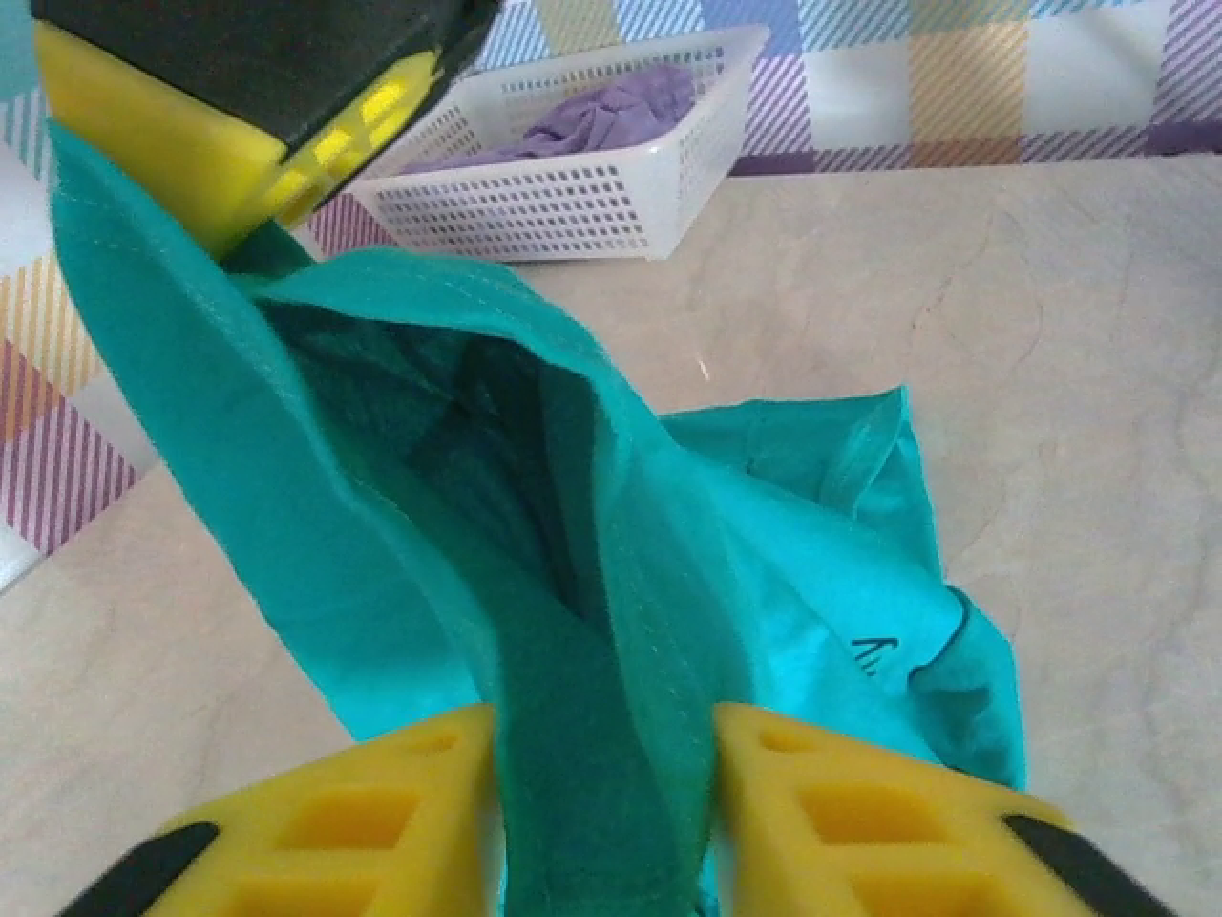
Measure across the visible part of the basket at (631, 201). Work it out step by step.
Real span ≈ 34.0 cm
Opposite edges: (357, 199), (743, 135)
Span in the image = sqrt((743 - 357)^2 + (199 - 135)^2) = 391 px
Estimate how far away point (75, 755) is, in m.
0.395
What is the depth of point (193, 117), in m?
0.106
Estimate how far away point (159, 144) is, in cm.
10.9
